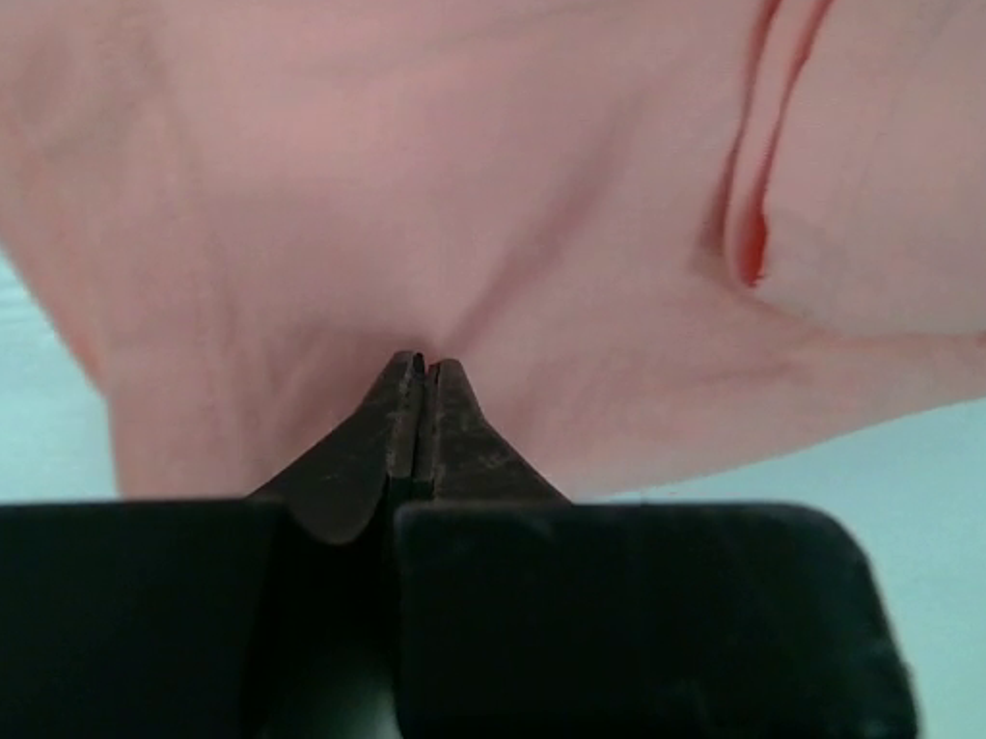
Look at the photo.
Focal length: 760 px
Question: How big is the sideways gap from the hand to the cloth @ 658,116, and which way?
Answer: right: 4.7 centimetres

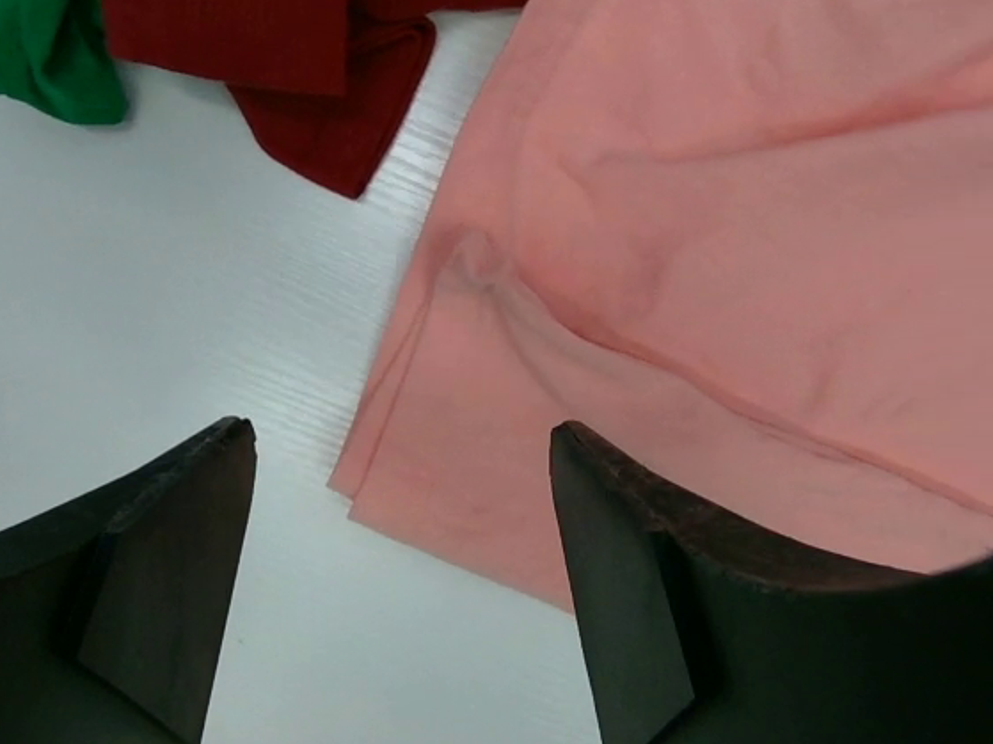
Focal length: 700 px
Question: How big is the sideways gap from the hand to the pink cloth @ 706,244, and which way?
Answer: right: 10.5 centimetres

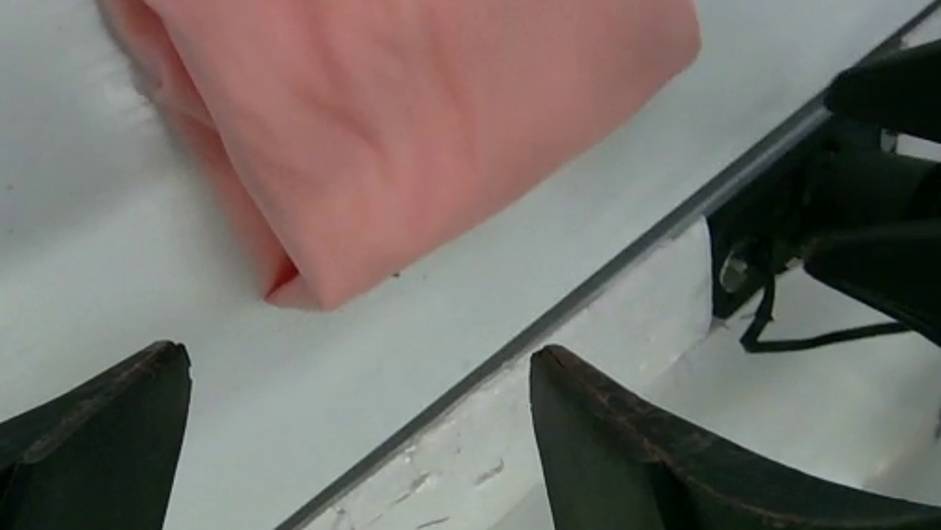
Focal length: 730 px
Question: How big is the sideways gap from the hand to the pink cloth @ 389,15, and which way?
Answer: right: 0.7 centimetres

